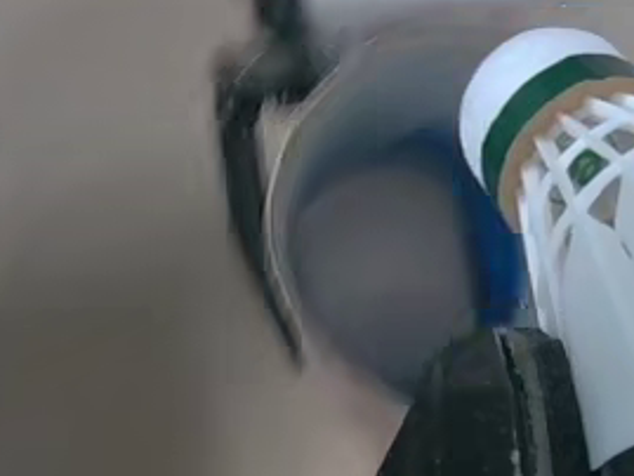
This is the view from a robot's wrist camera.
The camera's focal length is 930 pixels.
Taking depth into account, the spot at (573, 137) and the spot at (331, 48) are 0.108 meters apart.
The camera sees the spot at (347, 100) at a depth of 0.167 meters.
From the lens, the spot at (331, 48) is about 0.203 meters away.
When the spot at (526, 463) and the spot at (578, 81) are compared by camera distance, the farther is the spot at (578, 81).
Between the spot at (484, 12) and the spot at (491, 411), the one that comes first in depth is the spot at (491, 411).
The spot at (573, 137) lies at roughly 0.102 meters from the camera.
